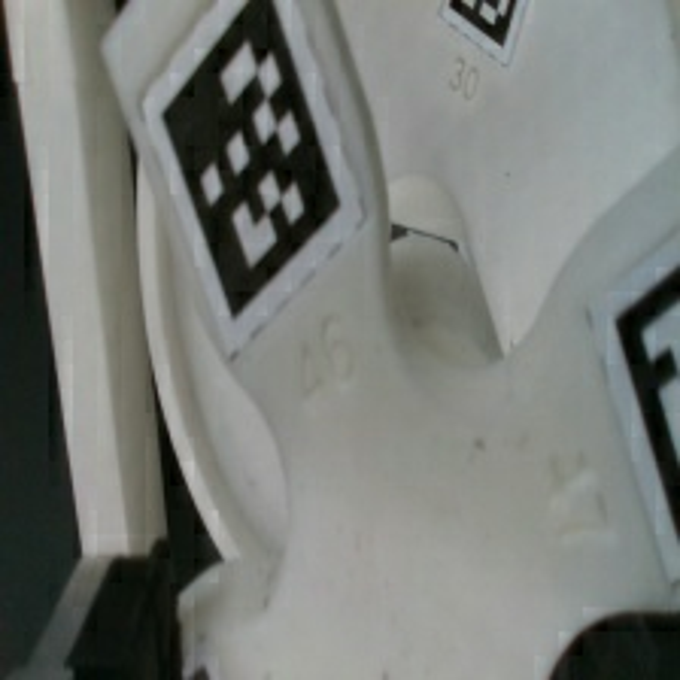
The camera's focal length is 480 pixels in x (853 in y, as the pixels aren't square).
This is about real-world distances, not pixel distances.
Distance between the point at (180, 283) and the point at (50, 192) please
47 mm
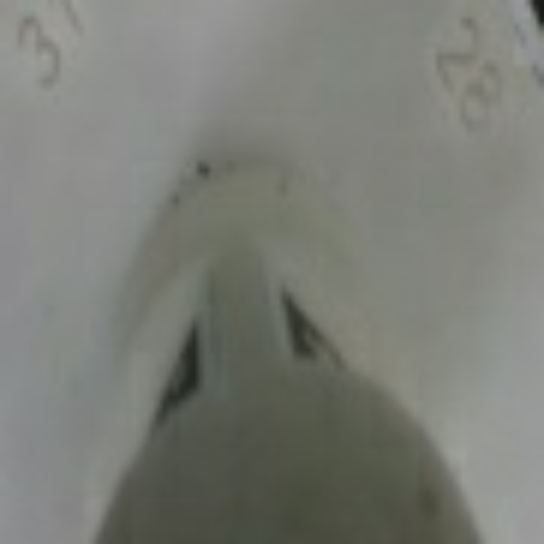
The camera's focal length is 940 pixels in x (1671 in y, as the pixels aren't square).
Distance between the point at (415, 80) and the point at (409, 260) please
15 mm
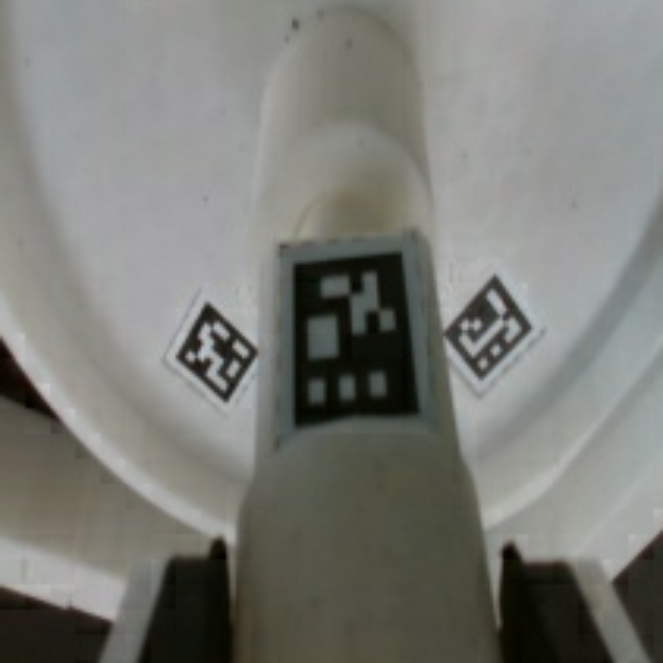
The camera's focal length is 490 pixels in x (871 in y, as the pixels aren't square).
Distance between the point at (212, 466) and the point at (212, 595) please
119 mm
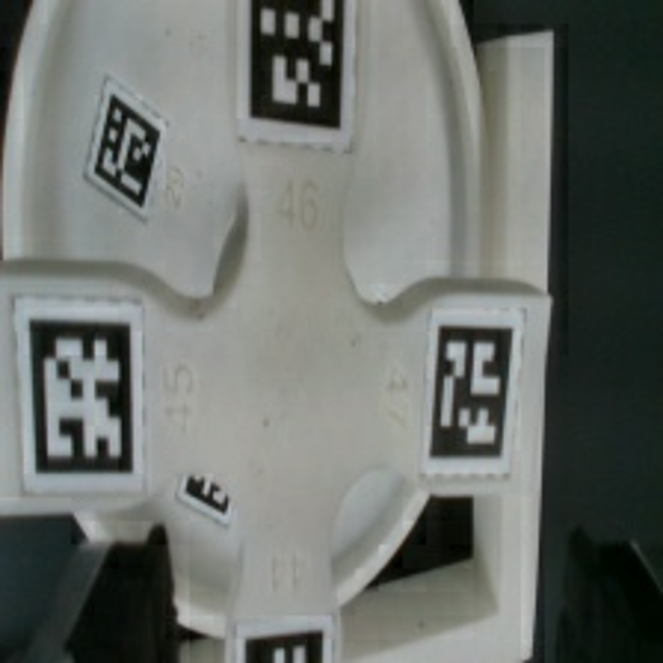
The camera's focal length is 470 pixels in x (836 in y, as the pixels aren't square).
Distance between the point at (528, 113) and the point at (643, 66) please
87 mm
